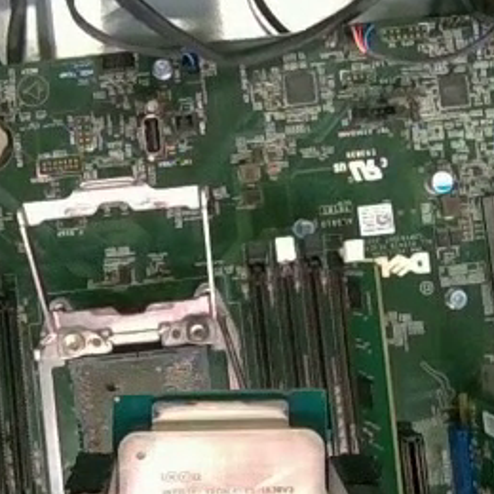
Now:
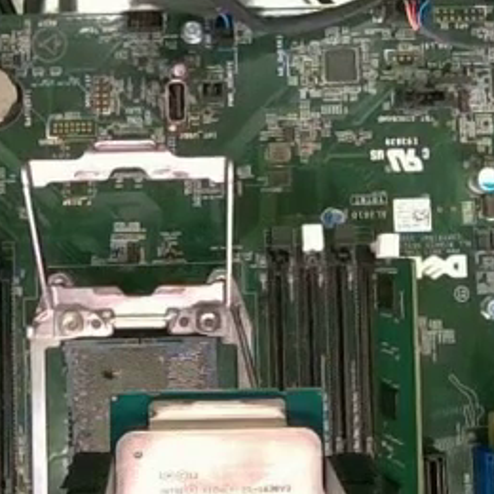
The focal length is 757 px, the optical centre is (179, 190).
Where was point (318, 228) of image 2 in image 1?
[290, 240]
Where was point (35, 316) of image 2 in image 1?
[40, 340]
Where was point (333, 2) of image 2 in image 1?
[289, 31]
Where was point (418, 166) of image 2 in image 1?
[378, 174]
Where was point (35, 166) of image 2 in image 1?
[29, 207]
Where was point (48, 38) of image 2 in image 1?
[31, 85]
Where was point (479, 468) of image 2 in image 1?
[454, 445]
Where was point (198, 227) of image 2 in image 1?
[182, 246]
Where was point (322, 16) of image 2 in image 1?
[279, 45]
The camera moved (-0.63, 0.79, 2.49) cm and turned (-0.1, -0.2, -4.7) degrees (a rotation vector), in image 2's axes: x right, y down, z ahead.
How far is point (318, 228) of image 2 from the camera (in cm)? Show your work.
In image 1: (290, 240)
Lens distortion: small
With the camera's turn undone = (290, 240) rotated by (0.1, 0.2, 4.7) degrees = (288, 248)
Disparity in x = 288 - 318 = -30 px
Pixels from centre = 288 - 179 = 109 px
Depth = (focal length · move right - pixels from centre · move ahead) / disparity = (757 · (-0.63) - 109 · 2.49) / (-30) = (-476.91 - 271.41) / (-30) = -748.32 / (-30) = 24.9 cm
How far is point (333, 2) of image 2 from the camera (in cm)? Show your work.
In image 1: (289, 31)
Lens distortion: small
With the camera's turn undone = (289, 31) rotated by (0.1, 0.2, 4.7) degrees = (304, 39)
Disparity in y = 39 - 2 = 37 px
Pixels from centre = 39 - 190 = -151 px
Depth = (focal length · move down - pixels from centre · move ahead) / disparity = (757 · 0.79 - (-151) · 2.49) / 37 = (598.03 - (-375.99)) / 37 = 974.02 / 37 = 26.3 cm
